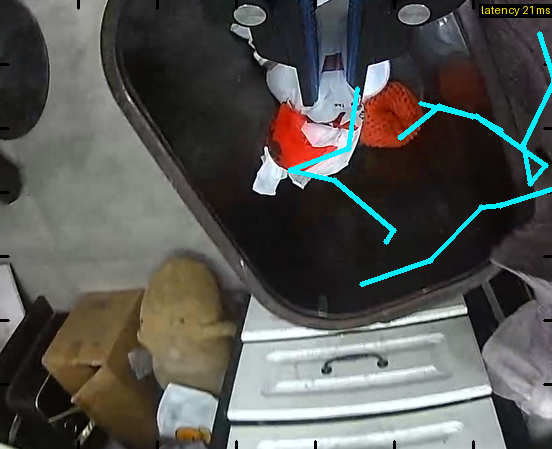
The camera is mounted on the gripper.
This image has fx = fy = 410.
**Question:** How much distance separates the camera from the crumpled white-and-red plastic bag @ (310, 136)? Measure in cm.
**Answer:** 13.7

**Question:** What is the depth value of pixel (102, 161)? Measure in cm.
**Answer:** 86.9

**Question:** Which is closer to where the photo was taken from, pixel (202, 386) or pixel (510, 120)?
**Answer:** pixel (510, 120)

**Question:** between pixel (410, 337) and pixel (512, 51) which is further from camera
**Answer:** pixel (410, 337)

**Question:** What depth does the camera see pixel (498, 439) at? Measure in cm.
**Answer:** 45.7

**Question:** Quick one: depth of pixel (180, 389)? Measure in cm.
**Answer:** 85.0

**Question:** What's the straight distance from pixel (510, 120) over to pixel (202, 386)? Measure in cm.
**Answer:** 83.5

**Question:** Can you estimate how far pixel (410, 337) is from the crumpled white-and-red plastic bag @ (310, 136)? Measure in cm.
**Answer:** 60.8

